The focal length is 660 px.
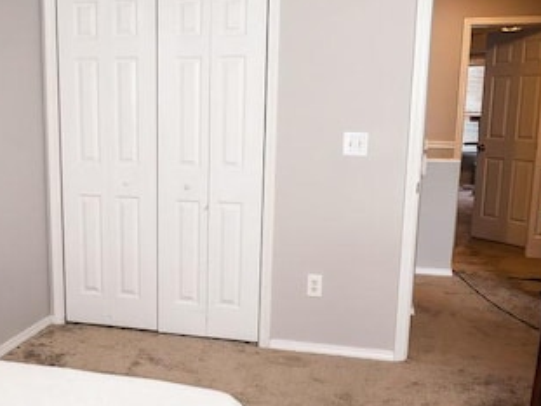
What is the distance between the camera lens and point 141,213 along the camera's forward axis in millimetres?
3813

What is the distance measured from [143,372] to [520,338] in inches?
90.3

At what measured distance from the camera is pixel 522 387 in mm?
3390

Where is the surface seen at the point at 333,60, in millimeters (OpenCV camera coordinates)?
(307, -729, 3547)

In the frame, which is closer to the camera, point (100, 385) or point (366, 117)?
point (100, 385)

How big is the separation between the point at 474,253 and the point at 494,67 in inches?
78.8

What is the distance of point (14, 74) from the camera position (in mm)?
3450

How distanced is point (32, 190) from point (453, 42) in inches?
157

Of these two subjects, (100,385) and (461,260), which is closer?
(100,385)

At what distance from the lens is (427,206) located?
5708 millimetres

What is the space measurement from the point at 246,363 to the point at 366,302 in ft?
2.41

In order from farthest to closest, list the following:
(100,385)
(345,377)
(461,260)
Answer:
(461,260)
(345,377)
(100,385)

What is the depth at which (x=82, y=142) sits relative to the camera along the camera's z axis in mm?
3808

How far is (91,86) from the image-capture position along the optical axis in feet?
12.3

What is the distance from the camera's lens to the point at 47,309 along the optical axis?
3.90m

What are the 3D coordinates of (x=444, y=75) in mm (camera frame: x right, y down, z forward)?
(1451, -1068, 6007)

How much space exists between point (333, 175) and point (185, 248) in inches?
36.8

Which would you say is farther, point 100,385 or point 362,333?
point 362,333

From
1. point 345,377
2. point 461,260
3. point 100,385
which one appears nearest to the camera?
point 100,385

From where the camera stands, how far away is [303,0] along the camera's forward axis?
11.6 ft

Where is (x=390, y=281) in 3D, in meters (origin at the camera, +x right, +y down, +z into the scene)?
(0.63, 0.43, 3.63)

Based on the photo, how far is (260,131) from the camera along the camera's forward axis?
365 cm

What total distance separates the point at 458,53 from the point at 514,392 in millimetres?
3510
